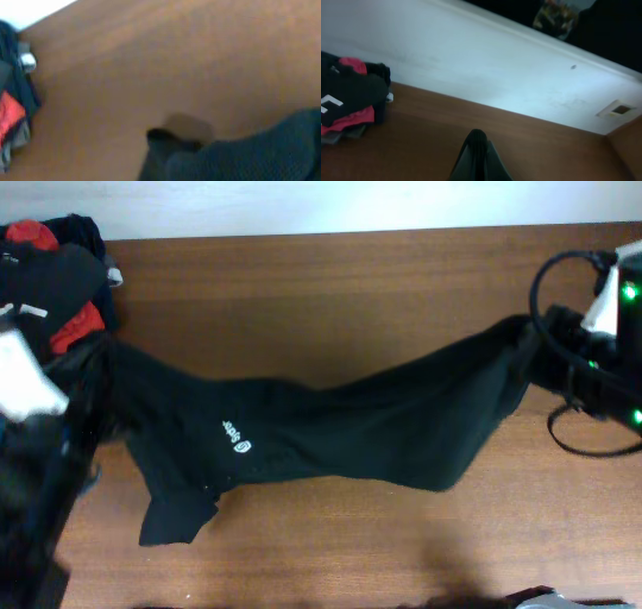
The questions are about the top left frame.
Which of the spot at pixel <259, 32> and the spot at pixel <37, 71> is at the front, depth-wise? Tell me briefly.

I'd say the spot at pixel <259, 32>.

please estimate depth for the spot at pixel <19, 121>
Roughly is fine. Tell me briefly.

Maybe 82 cm.

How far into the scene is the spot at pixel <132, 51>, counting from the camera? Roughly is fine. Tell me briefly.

The depth is 71 cm.

